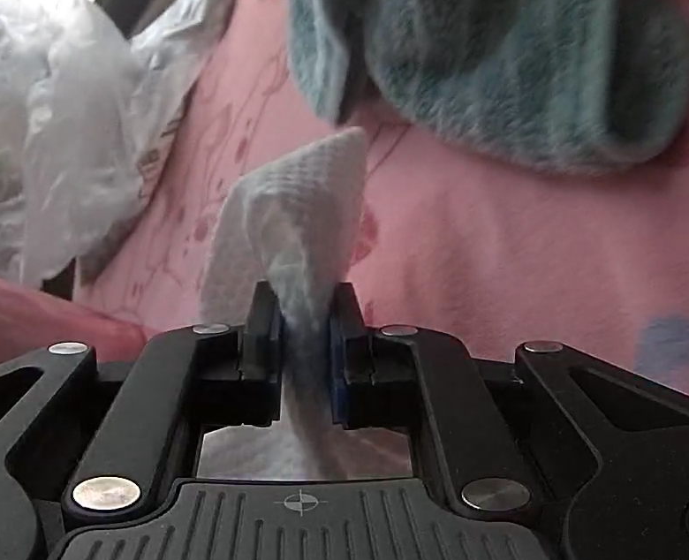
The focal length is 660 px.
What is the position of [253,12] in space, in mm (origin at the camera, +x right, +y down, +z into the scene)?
(-50, -145, 338)

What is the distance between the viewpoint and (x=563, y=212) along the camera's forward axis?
0.513 feet

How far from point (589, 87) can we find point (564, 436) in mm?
94

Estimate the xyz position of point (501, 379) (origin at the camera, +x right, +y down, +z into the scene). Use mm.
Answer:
(22, 15, 92)

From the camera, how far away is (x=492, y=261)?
17.0 centimetres

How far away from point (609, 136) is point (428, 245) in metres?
0.068

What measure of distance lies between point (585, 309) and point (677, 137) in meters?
0.044

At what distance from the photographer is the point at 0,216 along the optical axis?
35.8cm

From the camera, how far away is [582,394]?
0.080 metres

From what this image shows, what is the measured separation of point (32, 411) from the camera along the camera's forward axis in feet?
0.235

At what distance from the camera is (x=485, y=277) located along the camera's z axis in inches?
6.70

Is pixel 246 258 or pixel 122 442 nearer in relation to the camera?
pixel 122 442

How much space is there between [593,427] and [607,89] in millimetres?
94

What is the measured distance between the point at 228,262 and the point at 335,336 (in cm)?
3.6

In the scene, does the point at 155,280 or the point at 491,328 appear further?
the point at 155,280

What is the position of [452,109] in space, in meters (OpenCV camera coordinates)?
(0.030, -0.047, 0.176)

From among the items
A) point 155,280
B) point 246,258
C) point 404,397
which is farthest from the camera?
point 155,280

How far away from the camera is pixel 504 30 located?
16.0cm

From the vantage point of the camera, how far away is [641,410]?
0.077 m

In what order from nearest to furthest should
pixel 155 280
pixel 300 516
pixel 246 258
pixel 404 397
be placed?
pixel 300 516 → pixel 404 397 → pixel 246 258 → pixel 155 280

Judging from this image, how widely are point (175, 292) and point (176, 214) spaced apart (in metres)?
0.051

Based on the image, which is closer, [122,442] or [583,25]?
[122,442]

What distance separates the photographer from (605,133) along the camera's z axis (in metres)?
0.136
